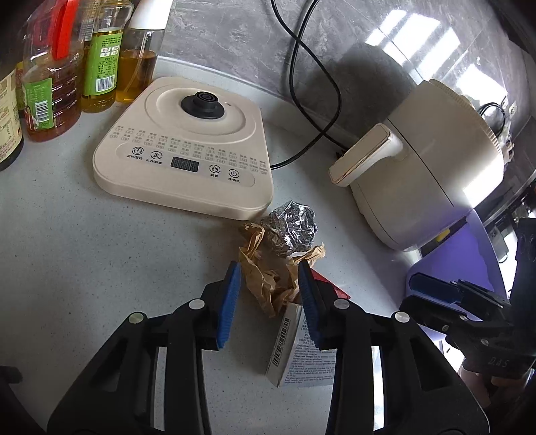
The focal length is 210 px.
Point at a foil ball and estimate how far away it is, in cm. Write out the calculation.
Pixel: (291, 228)
Endpoints: (280, 205), (304, 252)
Span in pixels = sqrt((304 - 280)**2 + (252 - 205)**2) = 53 px
True span ~ 4.4 cm
Distance from the camera = focal length * true span / span in pixels = 210 * 4.4 / 53 = 17.4 cm
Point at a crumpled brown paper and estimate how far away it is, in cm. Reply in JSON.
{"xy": [268, 274], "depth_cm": 15.0}
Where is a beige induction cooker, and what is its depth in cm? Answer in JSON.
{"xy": [188, 147], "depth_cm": 17.4}
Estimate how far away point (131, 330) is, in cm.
5.6
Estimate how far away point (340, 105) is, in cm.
26.2
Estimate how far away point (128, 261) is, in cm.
12.2
